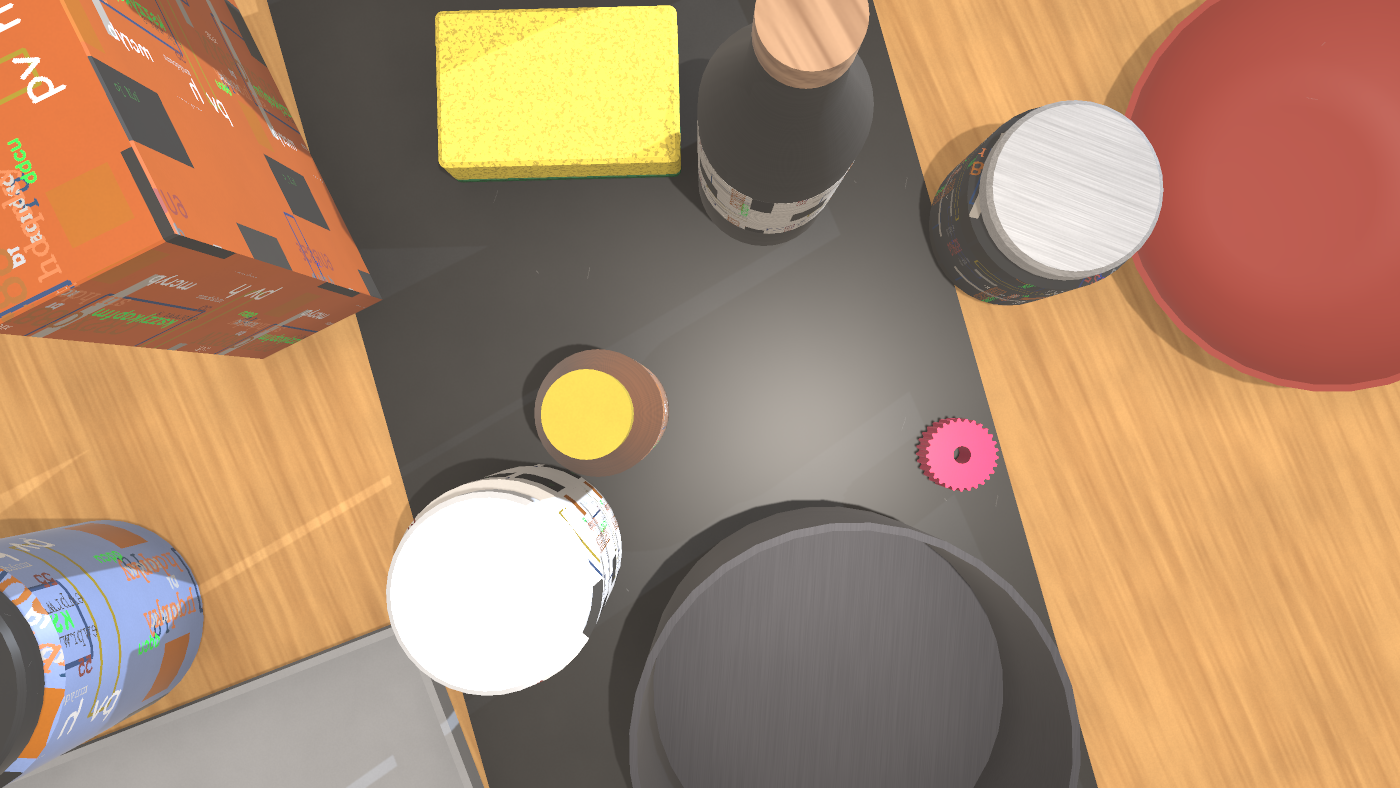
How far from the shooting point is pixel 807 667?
1.744 ft

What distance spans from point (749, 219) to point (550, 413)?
13.1 centimetres

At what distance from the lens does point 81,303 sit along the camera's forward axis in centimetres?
34.3

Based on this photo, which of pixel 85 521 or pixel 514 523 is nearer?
pixel 514 523

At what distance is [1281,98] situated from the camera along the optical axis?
0.54 m

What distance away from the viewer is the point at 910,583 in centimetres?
53.2

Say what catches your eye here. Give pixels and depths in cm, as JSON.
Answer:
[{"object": "bottle", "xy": [600, 412], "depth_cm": 38.7}]

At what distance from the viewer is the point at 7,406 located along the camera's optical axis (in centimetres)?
53.9

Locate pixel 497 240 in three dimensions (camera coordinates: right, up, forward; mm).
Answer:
(-93, 70, 537)

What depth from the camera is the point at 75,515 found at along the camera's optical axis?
1.768ft

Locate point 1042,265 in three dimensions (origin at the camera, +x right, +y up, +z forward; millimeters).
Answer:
(127, 48, 435)

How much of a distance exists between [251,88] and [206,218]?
15.7 centimetres

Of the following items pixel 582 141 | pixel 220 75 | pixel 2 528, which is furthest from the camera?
pixel 2 528

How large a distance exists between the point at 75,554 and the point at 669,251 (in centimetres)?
27.6

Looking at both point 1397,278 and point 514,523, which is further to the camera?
point 1397,278

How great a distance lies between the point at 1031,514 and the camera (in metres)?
0.54

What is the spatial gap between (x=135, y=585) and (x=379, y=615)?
0.343ft

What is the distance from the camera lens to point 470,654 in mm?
407
